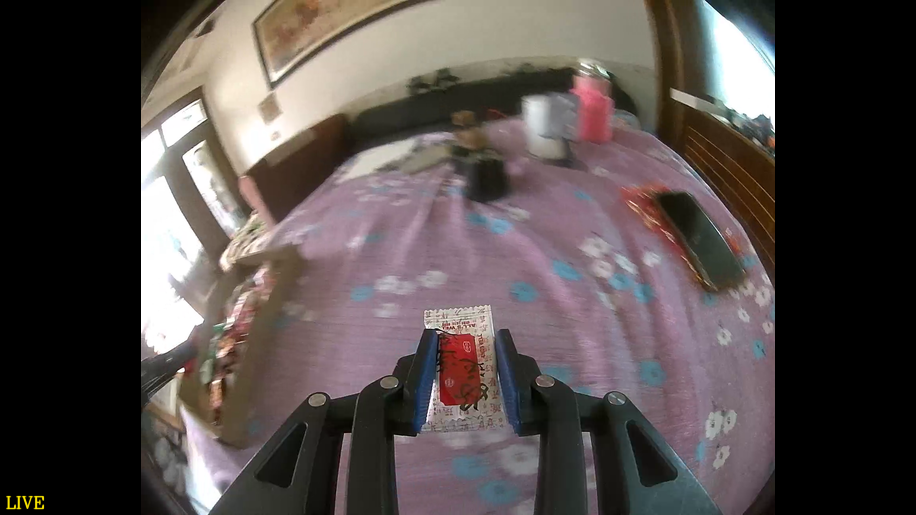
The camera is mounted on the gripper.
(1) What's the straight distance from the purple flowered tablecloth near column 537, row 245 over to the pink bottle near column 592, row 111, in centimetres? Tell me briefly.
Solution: About 34.1 cm.
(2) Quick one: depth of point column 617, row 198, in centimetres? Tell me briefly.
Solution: 24.6 cm or so.
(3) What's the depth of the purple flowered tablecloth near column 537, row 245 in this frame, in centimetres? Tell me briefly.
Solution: Close to 23.2 cm.
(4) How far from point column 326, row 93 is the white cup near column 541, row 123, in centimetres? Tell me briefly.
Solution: Around 198.3 cm.
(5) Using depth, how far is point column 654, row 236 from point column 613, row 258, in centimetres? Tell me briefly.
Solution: Around 6.7 cm, point to point.
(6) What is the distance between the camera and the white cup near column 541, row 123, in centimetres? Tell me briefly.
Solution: Roughly 31.4 cm from the viewpoint.
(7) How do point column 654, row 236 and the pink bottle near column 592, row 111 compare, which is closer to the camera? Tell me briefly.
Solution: I'd say point column 654, row 236.
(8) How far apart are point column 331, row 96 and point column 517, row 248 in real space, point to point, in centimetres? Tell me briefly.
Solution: About 208.2 cm.
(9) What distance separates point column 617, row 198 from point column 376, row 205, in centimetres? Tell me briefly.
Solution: Somewhere around 35.4 cm.
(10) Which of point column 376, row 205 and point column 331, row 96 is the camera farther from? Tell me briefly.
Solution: Probably point column 331, row 96.
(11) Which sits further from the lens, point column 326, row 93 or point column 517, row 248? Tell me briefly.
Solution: Point column 326, row 93 is further away.
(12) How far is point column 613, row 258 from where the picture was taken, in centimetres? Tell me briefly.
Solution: Roughly 20.0 cm from the viewpoint.
